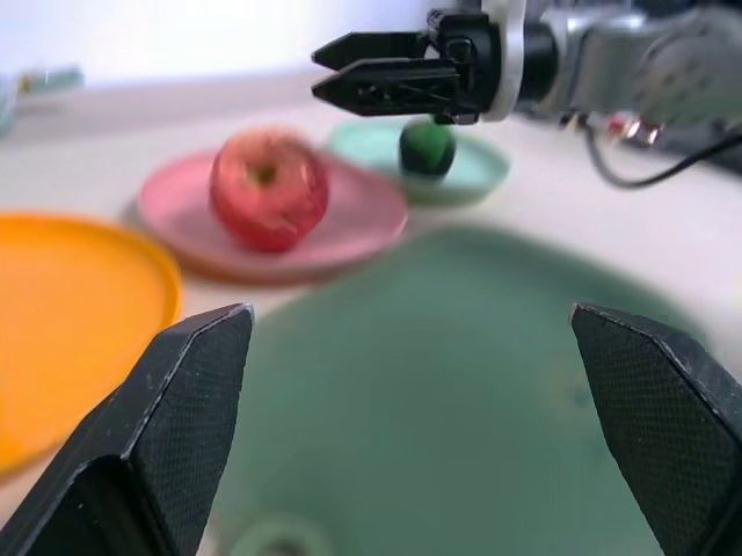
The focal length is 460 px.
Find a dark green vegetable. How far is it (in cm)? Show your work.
Pixel: (427, 148)
Endpoints: (399, 150), (455, 150)
Apparent size = 455 - 399 = 56 px
Physical size ~ 5.4 cm
Depth = focal length * physical size / apparent size = 460 * 5.4 / 56 = 44.4 cm
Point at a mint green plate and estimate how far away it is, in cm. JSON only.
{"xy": [487, 173], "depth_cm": 49.1}
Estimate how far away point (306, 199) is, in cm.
29.4
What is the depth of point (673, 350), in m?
0.070
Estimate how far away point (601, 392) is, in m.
0.091
